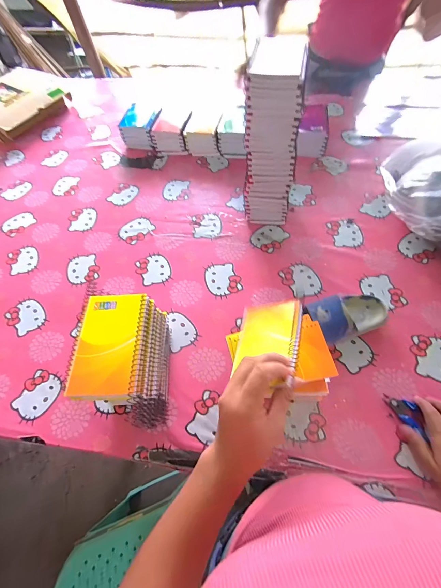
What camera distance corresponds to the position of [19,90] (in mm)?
902

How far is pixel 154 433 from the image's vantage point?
1.422 feet

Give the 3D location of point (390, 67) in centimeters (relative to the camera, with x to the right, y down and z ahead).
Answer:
(94.0, -125.4, 149.1)

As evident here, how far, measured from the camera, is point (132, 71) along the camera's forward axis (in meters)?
1.540

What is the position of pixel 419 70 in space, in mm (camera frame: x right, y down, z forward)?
(1077, -1212, 1459)

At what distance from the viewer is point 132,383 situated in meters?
0.315

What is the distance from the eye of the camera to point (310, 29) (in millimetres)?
979

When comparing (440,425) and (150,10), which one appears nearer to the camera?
(440,425)

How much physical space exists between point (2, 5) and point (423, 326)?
2.241 meters

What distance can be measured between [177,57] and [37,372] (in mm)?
1891

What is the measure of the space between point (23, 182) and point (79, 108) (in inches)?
15.57

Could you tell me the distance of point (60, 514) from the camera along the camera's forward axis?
119.9cm

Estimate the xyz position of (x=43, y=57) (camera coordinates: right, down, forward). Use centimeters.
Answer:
(-99.8, -133.2, 151.3)

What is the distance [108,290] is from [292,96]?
0.494 m

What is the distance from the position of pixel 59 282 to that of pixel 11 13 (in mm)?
1766

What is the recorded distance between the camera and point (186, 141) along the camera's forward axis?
766mm

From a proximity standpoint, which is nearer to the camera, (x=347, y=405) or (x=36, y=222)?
(x=347, y=405)

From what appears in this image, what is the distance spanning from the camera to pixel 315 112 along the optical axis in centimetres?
71.7

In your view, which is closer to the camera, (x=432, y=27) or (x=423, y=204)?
(x=423, y=204)

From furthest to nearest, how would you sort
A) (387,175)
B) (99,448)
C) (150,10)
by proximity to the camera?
(150,10) > (387,175) > (99,448)

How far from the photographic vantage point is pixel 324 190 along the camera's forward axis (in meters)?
0.685

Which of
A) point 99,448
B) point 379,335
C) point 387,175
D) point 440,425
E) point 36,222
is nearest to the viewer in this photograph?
point 440,425

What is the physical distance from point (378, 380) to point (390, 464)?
122 mm
